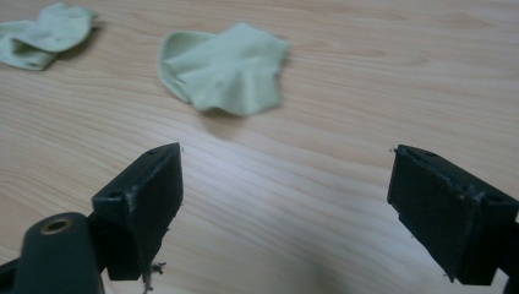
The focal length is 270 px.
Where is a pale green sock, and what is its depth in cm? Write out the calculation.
Pixel: (218, 70)
Opposite edges: (158, 60), (277, 73)
Size in the image = sqrt((277 - 158)^2 + (73 - 60)^2) = 120 px
Physical size: about 9.8 cm
Depth = focal length * physical size / size in the image = 270 * 9.8 / 120 = 22.1 cm
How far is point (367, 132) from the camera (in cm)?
17.5
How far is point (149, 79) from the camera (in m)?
0.232
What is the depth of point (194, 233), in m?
0.149
